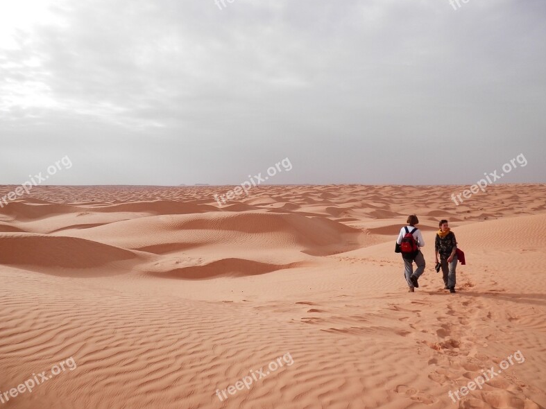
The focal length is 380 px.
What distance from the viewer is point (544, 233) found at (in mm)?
15866

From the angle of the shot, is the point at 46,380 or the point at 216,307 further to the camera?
the point at 216,307

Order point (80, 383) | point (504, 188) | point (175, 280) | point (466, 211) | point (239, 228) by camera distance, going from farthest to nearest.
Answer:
1. point (504, 188)
2. point (466, 211)
3. point (239, 228)
4. point (175, 280)
5. point (80, 383)

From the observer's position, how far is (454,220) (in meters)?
30.2

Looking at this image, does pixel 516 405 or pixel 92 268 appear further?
pixel 92 268

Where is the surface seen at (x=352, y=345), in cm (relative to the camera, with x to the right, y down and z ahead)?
(110, 196, 521)

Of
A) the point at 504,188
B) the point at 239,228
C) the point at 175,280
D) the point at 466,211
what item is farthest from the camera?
the point at 504,188

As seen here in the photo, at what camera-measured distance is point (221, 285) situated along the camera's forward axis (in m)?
12.5

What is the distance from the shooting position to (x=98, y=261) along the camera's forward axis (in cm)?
1460

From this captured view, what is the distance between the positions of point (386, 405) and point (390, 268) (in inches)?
376

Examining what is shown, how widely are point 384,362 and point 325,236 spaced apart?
1894cm

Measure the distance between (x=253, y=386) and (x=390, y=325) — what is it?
336 centimetres

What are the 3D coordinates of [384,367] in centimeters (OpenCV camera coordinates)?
(136, 199, 459)

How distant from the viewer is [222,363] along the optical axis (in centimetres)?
438

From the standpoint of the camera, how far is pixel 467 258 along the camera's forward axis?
517 inches

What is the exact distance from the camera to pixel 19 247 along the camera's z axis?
13.8 metres

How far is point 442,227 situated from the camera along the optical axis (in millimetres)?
8213

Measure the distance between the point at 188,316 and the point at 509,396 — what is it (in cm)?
430

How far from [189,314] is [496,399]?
14.0ft

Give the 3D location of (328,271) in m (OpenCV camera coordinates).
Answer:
(2.02, 2.44, 13.68)

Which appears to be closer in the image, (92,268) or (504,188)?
(92,268)

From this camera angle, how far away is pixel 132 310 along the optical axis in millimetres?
5798

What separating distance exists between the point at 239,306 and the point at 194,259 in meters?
8.41
